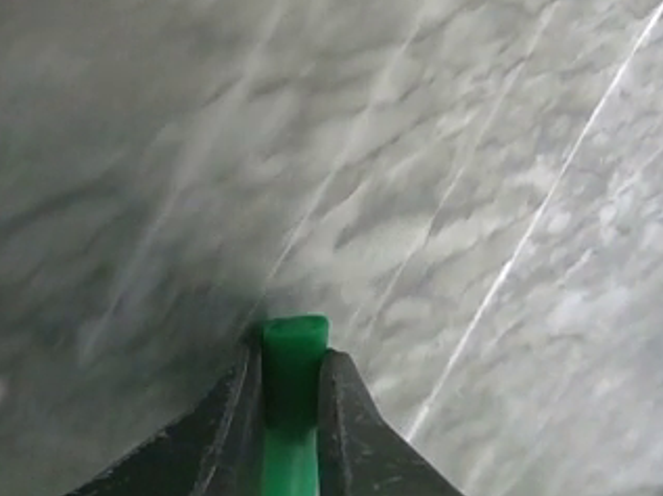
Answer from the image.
front-most of pixel (442, 398), pixel (178, 250) = pixel (178, 250)
farther from viewpoint pixel (477, 78) vs pixel (126, 122) = pixel (477, 78)
depth reading for pixel (369, 444) = 0.095 meters
distance camera to pixel (392, 327) = 0.181 meters
3D distance between pixel (477, 78) and pixel (442, 398) = 0.091 meters
Distance (pixel (126, 122), pixel (178, 250)) = 0.025 meters
